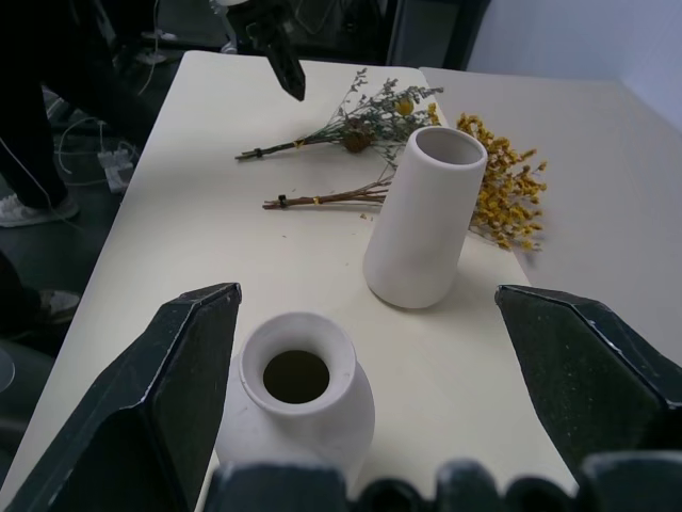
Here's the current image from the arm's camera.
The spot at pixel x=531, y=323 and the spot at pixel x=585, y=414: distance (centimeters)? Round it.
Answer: 2 cm
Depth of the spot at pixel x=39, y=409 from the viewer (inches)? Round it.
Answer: 10 in
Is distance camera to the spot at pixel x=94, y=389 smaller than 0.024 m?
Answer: No
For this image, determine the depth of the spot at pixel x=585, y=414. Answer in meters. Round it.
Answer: 0.07 m
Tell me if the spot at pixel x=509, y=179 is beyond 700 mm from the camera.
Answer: No
